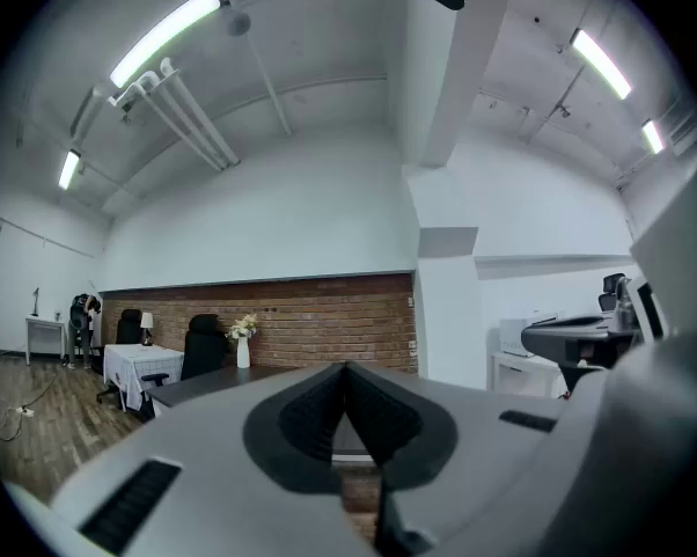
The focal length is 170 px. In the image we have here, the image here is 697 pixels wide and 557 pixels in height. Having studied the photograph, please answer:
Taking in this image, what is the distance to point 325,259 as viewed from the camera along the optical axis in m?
1.199

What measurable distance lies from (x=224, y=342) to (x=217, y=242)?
0.871 meters

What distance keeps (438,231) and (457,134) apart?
2.098 feet

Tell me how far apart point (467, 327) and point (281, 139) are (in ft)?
7.950

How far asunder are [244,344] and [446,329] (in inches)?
55.20

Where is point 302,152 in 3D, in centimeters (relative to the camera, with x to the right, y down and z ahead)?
(-43.9, -124.1, 146.6)

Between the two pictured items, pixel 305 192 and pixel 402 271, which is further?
pixel 305 192

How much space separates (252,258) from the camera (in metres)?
1.255

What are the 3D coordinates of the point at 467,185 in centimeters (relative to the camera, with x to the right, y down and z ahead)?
(103.6, -80.7, 126.2)

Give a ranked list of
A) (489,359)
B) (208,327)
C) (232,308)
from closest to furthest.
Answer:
(489,359)
(208,327)
(232,308)

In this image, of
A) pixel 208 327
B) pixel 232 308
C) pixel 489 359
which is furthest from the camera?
pixel 232 308

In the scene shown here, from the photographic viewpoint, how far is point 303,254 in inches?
48.14

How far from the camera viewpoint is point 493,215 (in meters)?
1.184

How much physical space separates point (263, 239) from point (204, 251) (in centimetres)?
65.6

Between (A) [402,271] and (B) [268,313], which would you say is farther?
(B) [268,313]

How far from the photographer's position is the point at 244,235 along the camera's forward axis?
1.309 m

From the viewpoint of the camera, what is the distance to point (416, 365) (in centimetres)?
112.0

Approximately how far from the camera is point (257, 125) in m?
1.416

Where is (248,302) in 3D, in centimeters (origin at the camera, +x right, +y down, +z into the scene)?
(-83.3, 20.3, 132.3)

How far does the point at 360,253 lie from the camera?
1192mm

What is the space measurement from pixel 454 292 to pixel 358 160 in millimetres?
1330

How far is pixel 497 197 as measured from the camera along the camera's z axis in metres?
1.220
